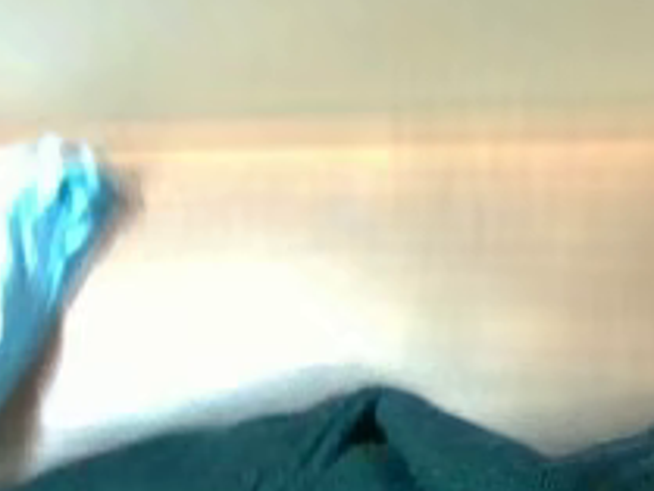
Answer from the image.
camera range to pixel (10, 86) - 84.8 centimeters
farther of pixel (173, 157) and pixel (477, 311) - Pixel (173, 157)
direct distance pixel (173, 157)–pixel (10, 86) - 14.7 centimeters
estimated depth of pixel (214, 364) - 67.1 centimeters
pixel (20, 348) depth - 74.5 centimeters
